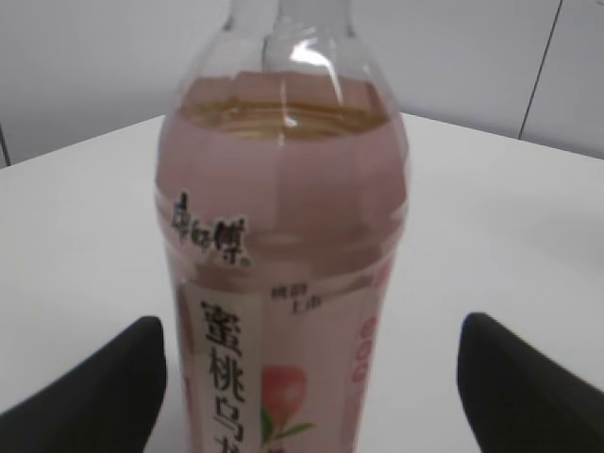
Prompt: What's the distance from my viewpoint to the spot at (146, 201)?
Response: ~14.5 inches

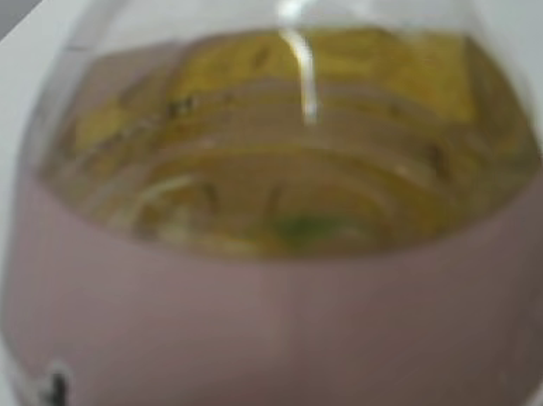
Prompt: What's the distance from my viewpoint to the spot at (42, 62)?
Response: ~18.9 inches

